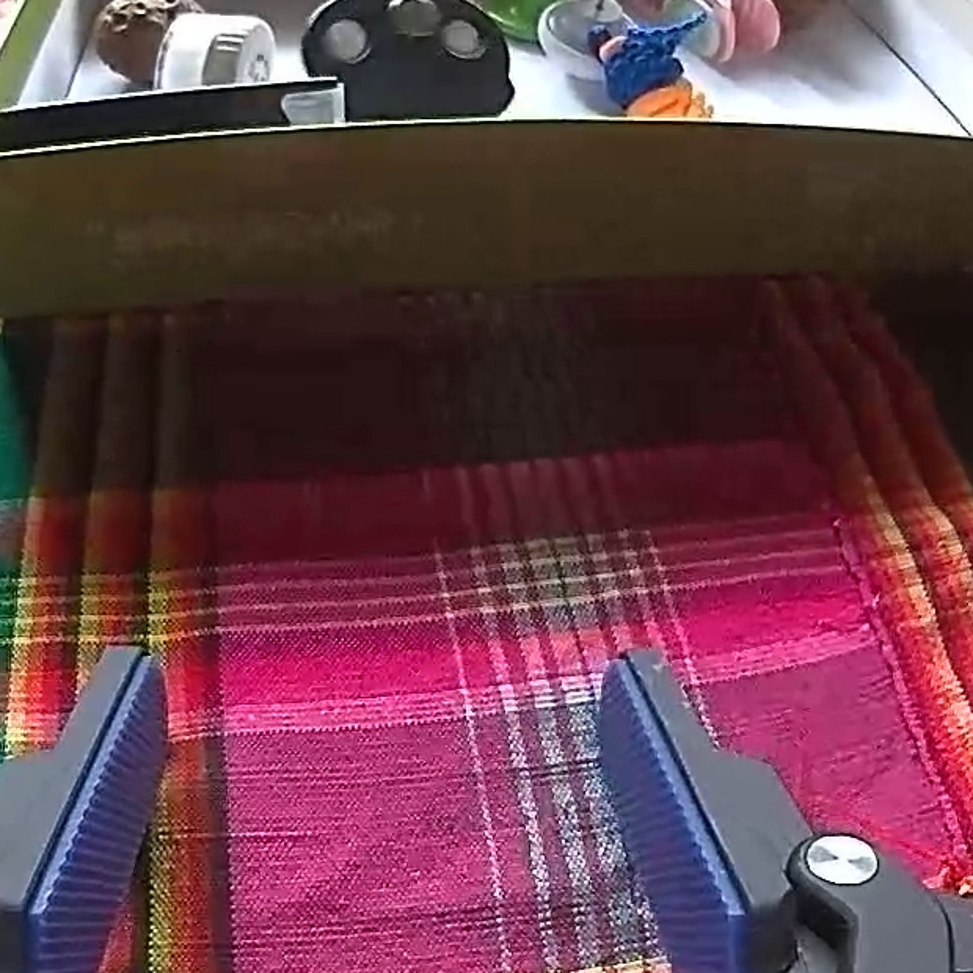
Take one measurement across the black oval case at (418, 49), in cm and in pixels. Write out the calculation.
Physical size ≈ 4.5 cm
Opposite edges: (303, 52), (509, 48)
Apparent size = √((509 − 303)² + (52 − 48)²) = 206 px
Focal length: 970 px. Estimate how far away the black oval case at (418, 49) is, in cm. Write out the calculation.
Distance from the camera = focal length × physical size / apparent size = 970 × 4.5 / 206 = 21.2 cm
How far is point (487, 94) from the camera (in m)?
0.197
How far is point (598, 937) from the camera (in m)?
0.105
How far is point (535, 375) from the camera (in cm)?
16.5
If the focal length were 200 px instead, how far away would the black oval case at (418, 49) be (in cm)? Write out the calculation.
Distance from the camera = focal length × physical size / apparent size = 200 × 4.5 / 206 = 4.4 cm
